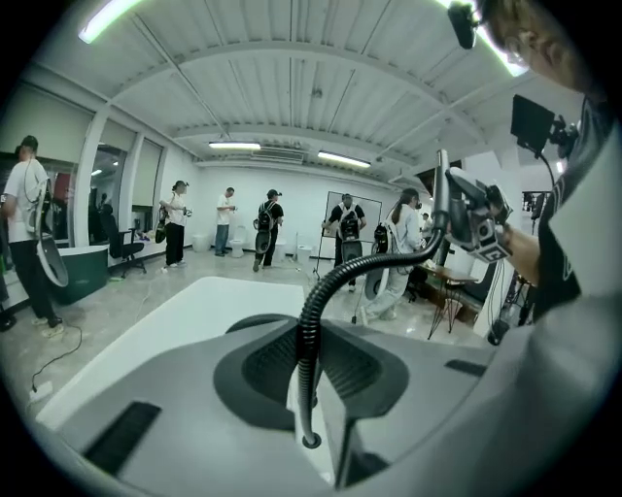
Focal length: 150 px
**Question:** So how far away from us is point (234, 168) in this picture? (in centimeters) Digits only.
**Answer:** 357.1

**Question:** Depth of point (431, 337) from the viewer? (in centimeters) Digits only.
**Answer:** 121.1

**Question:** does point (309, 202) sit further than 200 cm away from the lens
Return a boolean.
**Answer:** True

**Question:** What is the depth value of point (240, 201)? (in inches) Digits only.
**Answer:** 147.3

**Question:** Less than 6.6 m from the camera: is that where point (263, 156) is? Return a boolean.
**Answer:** True

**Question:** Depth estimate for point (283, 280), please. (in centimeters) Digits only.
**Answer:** 245.1

